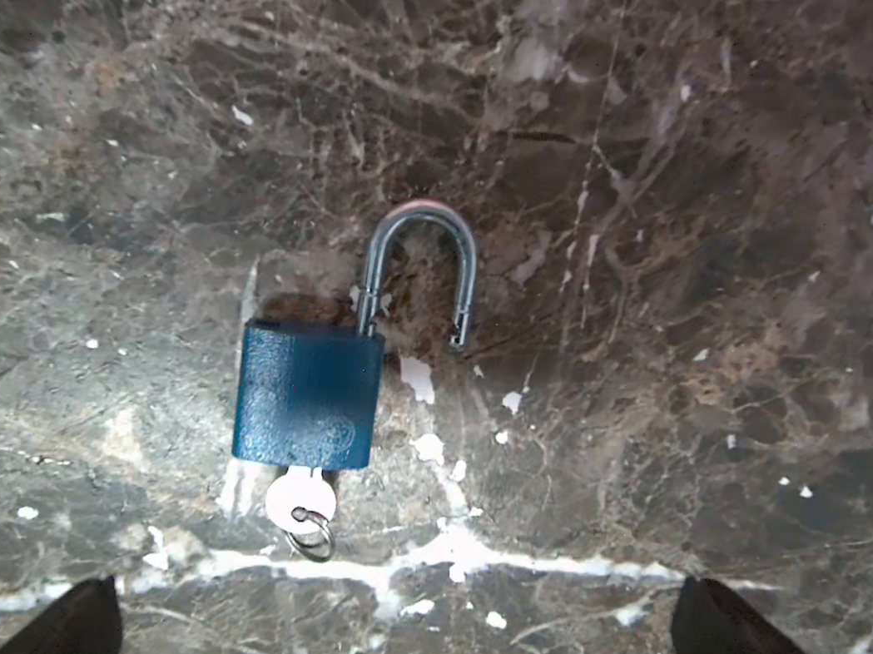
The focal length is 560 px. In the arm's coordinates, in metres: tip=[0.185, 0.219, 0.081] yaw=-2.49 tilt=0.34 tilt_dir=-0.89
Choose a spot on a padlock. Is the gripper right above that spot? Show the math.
Padlock: pixel (309, 368)
Where the gripper would land: (391, 442)
Gap right in the picture: about -0.021 m
Gap up in the picture: about 0.025 m
Picture right, in the arm's axes = (cos(yaw), sin(yaw)) = (cos(-2.49), sin(-2.49)) = (-0.795, -0.606)
Picture up, in the arm's axes = (-sin(yaw), cos(yaw)) = (0.606, -0.795)
Move = gap right * picture right + gap up * picture up = -0.021 * (-0.795, -0.606) + 0.025 * (0.606, -0.795) = (0.032, -0.007) m
New position = tip + move = (0.185, 0.219) + (0.032, -0.007) = (0.217, 0.212) m
Length of the move = sqrt(0.032^2 + (-0.007)^2) = 0.033 m
Lined up (within 0.02 m)? 0.033 >= 0.02, so no
